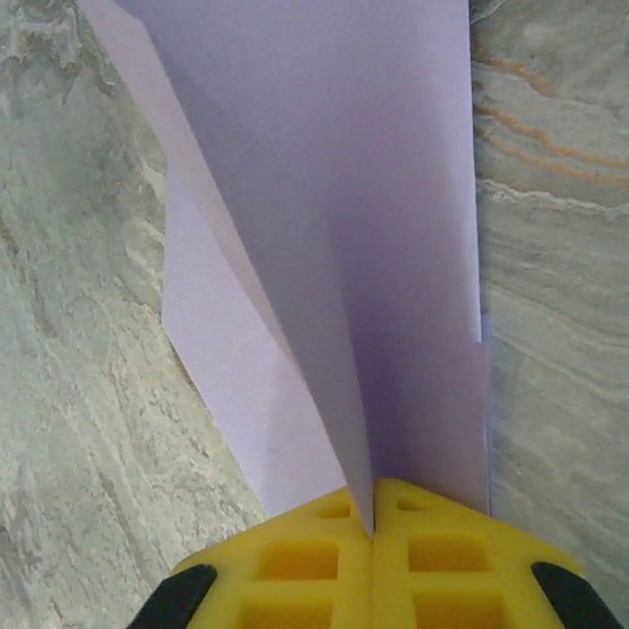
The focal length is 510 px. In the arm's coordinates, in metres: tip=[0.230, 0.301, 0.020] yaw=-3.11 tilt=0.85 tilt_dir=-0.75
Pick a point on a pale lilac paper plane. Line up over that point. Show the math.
Pale lilac paper plane: at (320, 308)
Spot straight below the gripper: (389, 503)
Gap right in the image ≈ -0.014 m
Gap up in the image ≈ 0.038 m
Image right, in the arm's axes = (cos(yaw), sin(yaw)) = (cos(-3.11), sin(-3.11)) = (-1.000, -0.032)
Image up, in the arm's axes = (-sin(yaw), cos(yaw)) = (0.032, -1.000)
Move = gap right × image right + gap up × image up = -0.014 × (-1.000, -0.032) + 0.038 × (0.032, -1.000) = (0.015, -0.038) m
Target = tip + move = (0.230, 0.301) + (0.015, -0.038) = (0.245, 0.263) m
Length of the move = √(0.015² + (-0.038)²) = 0.041 m
Lined up before the move (within 0.02 m)? 0.041 ≥ 0.02, so no
